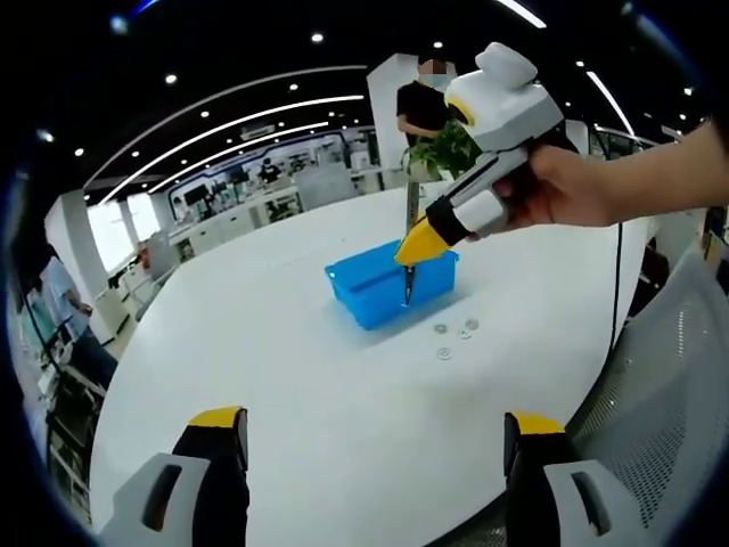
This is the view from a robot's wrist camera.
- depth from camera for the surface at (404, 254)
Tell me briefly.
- Estimated at 189 mm.
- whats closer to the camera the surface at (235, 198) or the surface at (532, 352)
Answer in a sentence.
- It's the surface at (532, 352).
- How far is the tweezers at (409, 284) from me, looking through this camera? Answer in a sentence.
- It's roughly 217 mm from the lens.
